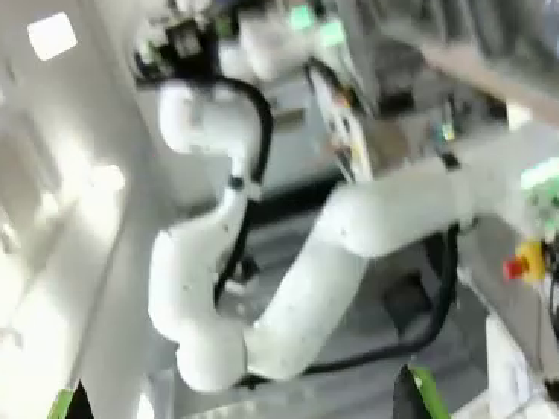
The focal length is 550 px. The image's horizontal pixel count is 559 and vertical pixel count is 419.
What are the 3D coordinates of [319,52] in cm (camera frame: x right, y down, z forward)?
(17.5, -66.6, 231.0)

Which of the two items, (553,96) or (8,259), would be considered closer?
(553,96)

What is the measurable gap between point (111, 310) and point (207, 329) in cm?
288.6

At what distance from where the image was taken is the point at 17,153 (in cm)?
300.3

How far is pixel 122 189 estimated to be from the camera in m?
4.595

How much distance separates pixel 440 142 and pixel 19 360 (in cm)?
222.8

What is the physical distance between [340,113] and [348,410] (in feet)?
6.614

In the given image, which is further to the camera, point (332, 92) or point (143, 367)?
point (143, 367)

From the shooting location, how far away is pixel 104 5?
5476 millimetres

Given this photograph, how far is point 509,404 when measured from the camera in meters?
1.003

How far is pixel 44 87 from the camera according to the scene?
368.3 centimetres

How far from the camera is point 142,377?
11.877ft

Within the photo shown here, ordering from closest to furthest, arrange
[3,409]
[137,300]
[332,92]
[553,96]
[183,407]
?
[553,96]
[3,409]
[332,92]
[183,407]
[137,300]

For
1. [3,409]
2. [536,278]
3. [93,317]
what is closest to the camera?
[536,278]

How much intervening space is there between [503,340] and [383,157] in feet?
4.853

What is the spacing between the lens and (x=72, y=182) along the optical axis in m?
3.624

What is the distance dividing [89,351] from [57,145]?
1438mm

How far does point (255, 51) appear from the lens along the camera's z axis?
235.5 centimetres

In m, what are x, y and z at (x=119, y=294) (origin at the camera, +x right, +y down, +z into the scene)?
(-1.108, 0.591, 3.739)

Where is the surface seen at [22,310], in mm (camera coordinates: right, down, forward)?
(-1266, 491, 2521)

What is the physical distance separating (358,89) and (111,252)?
93.67 inches

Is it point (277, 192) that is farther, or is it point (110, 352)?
point (277, 192)

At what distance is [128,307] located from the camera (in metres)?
3.802
